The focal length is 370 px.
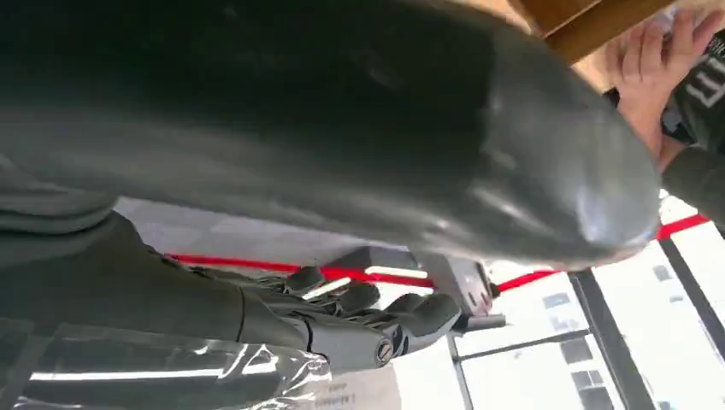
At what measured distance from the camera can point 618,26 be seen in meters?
0.25

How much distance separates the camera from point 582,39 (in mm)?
259

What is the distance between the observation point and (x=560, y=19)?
0.25 meters
